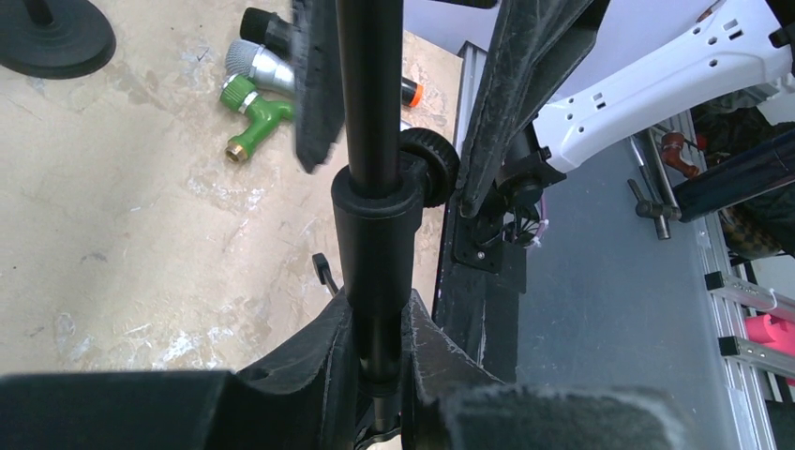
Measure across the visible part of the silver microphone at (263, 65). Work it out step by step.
True size ≈ 4.1 cm
Edges: (255, 85), (270, 51)
Apparent size = √((270 - 255)² + (85 - 51)²) = 37 px
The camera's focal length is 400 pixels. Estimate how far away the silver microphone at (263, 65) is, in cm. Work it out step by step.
Depth = focal length · true size / apparent size = 400 · 4.1 / 37 = 44.3 cm
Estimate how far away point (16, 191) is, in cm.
34.9
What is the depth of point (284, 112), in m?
0.472
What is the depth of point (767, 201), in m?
1.089
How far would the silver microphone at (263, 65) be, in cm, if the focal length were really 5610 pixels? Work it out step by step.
Depth = focal length · true size / apparent size = 5610 · 4.1 / 37 = 621.6 cm
